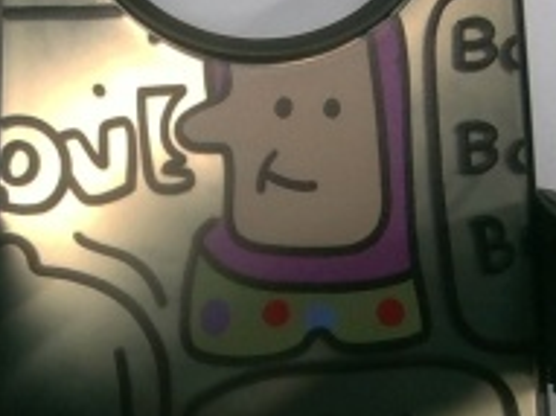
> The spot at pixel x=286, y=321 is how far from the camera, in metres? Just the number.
0.08
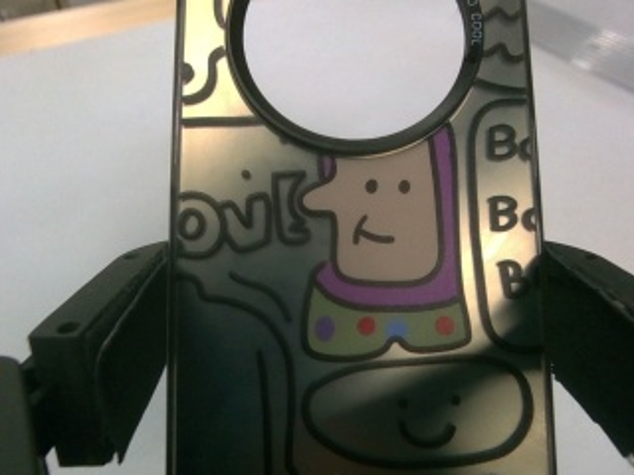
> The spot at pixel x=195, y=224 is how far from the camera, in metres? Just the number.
0.08
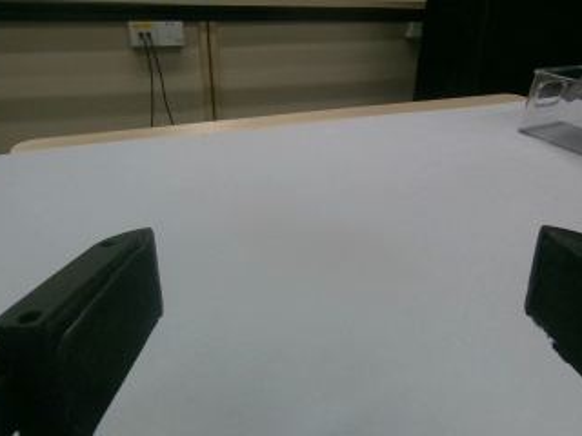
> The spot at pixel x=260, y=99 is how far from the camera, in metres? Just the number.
1.62
